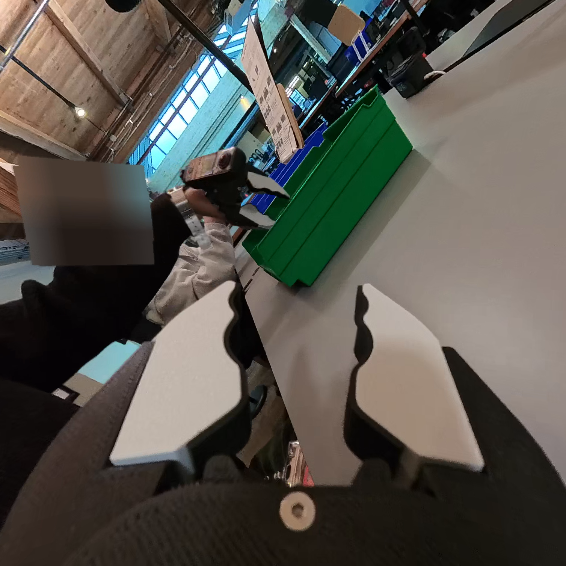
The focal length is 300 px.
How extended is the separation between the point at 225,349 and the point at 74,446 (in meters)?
0.040

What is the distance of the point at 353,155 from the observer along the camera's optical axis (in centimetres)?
44.0

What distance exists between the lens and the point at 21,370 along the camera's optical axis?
0.446 metres

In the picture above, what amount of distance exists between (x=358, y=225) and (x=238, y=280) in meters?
0.735

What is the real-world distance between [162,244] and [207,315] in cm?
48.8

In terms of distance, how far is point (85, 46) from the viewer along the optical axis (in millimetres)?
3824

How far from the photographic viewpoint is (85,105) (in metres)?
5.027

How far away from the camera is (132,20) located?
468.7 centimetres

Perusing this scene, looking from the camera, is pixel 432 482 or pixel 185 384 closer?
pixel 432 482

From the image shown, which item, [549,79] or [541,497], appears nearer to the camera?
[541,497]

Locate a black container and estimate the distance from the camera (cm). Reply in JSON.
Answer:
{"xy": [409, 72], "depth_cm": 61.3}

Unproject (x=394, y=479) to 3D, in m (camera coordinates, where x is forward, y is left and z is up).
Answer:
(0.064, -0.026, -0.045)

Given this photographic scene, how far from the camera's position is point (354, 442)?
7.3cm

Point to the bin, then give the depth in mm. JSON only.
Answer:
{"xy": [333, 191], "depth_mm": 443}

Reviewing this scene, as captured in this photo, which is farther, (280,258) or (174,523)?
(280,258)

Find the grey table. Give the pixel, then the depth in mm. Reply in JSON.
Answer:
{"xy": [524, 234], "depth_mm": 197}

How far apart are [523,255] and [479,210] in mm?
77

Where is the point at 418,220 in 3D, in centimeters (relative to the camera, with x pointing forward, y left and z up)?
(32.2, -14.8, 6.6)

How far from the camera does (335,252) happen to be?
1.533ft

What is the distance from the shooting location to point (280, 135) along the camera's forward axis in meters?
1.331
